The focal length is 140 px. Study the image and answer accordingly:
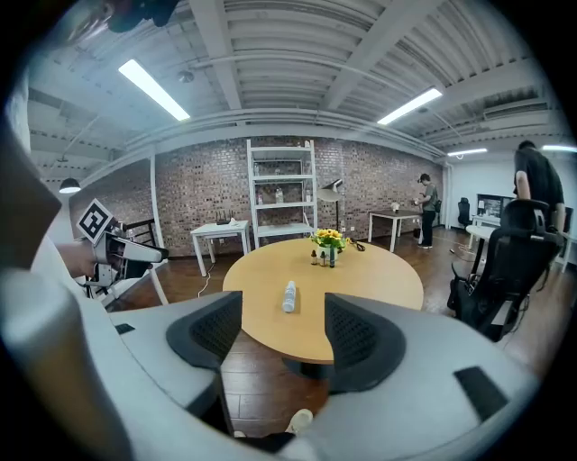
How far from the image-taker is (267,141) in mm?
2421

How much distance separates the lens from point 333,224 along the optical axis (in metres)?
2.873

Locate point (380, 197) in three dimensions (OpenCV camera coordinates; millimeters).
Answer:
(2327, -686, 2920)

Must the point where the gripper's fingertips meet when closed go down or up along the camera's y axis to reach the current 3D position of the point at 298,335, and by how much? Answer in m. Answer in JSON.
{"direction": "down", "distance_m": 0.256}

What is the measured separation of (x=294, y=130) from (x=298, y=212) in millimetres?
1695

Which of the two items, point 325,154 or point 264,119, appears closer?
point 264,119

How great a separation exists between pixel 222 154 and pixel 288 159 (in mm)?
1317

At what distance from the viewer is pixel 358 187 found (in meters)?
2.812

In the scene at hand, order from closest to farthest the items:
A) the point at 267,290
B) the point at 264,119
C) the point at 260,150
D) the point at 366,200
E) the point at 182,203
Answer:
the point at 267,290, the point at 260,150, the point at 264,119, the point at 182,203, the point at 366,200

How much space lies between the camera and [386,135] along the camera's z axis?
239.3 cm

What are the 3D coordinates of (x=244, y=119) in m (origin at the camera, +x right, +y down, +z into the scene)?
(-0.727, -1.904, 2.016)

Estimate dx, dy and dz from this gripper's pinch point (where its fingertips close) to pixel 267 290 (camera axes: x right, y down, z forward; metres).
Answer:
(-0.069, 0.221, 0.430)

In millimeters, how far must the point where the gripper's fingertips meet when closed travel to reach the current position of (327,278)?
556

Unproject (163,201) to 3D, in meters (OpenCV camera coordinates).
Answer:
(-2.625, -0.522, 2.327)

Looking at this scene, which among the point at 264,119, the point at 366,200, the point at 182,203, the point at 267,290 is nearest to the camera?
the point at 267,290

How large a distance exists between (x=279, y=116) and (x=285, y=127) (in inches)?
15.33

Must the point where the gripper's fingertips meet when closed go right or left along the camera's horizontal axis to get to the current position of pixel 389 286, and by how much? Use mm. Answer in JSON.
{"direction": "right", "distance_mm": 440}

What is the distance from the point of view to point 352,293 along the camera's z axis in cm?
46.8

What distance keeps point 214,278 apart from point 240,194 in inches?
62.65

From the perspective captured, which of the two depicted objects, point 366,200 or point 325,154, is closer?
point 325,154

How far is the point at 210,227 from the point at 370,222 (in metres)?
3.346

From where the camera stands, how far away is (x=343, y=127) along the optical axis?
2307mm

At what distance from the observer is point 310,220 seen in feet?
9.173

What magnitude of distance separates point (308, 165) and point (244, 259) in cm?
238.9

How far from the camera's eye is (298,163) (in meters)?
2.565

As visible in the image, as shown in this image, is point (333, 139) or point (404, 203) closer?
point (333, 139)

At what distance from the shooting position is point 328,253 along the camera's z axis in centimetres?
74.6
